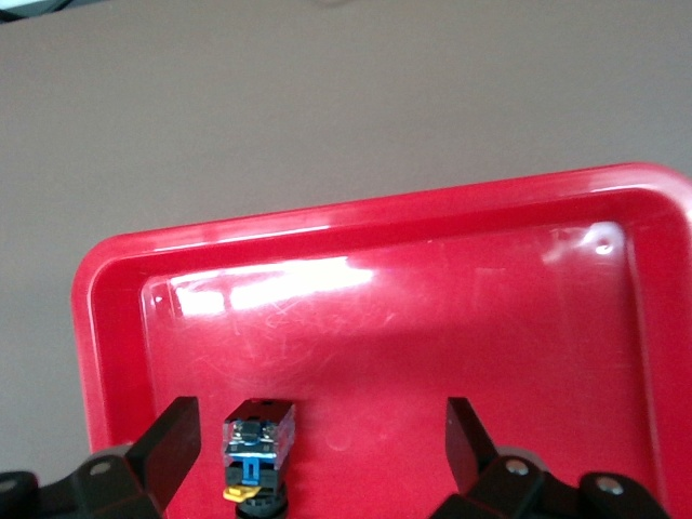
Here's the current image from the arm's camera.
> Determine how far the end effector tips are from the red tray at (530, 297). No need to be exact.
My estimate: 14 centimetres.
